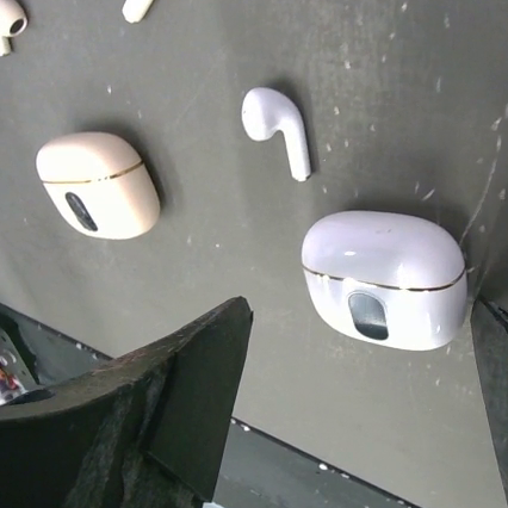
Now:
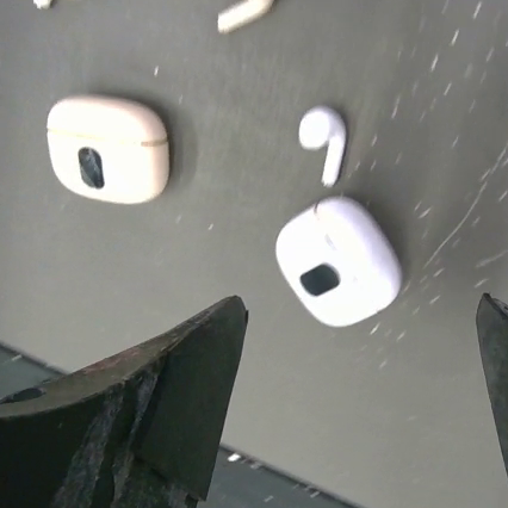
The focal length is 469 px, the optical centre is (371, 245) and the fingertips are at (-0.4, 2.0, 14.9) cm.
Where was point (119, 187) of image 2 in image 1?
[113, 226]
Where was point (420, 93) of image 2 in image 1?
[369, 28]
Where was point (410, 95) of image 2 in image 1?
[357, 36]
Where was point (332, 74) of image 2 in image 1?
[259, 35]
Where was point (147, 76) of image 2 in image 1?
[105, 96]
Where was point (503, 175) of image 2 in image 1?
out of view
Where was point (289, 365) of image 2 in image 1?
[340, 380]
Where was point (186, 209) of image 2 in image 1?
[191, 228]
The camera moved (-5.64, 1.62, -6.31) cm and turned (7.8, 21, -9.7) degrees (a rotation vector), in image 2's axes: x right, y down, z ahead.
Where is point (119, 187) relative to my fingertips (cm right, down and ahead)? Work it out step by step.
Same point in image 1: (113, 226)
Lens distortion: small
Corrected for the turn = (113, 226) rotated by (-7.8, -21, 9.7) degrees = (-177, 218)
Parallax in x = -177 - 119 = -296 px
Pixels from centre = -177 - 371 = -548 px
Depth = (focal length * move right - pixels from centre * move ahead) / parallax = (469 * (-5.64) - (-548) * (-6.31)) / (-296) = (-2645.16 - 3457.88) / (-296) = -6103.04 / (-296) = 20.6 cm
Right of the camera = (x - centre x) * depth / focal length = (119 - 371) * 20.6 / 469 = -11.1 cm
Down from the camera = (y - centre y) * depth / focal length = (187 - 245) * 20.6 / 469 = -2.5 cm
Offset = (right, down, depth) - fingertips = (-11.1, -2.5, 20.6) - (-0.4, 2.0, 14.9) = (-10.7, -4.5, 5.7) cm
Would closing now pinch that exact spot? no
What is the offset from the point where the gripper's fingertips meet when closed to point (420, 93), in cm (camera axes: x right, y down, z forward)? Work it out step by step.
Same point in image 1: (369, 28)
Lens distortion: small
Corrected for the turn = (369, 28) rotated by (-7.8, -21, 9.7) degrees = (227, 80)
Parallax in x = 227 - 420 = -193 px
Pixels from centre = 227 - 371 = -144 px
Depth = (focal length * move right - pixels from centre * move ahead) / parallax = (469 * (-5.64) - (-144) * (-6.31)) / (-193) = (-2645.16 - 908.64) / (-193) = -3553.8 / (-193) = 18.4 cm
Right of the camera = (x - centre x) * depth / focal length = (420 - 371) * 18.4 / 469 = 1.9 cm
Down from the camera = (y - centre y) * depth / focal length = (93 - 245) * 18.4 / 469 = -6.0 cm
Offset = (right, down, depth) - fingertips = (1.9, -6.0, 18.4) - (-0.4, 2.0, 14.9) = (2.3, -8.0, 3.5) cm
Would closing now pinch that exact spot? no
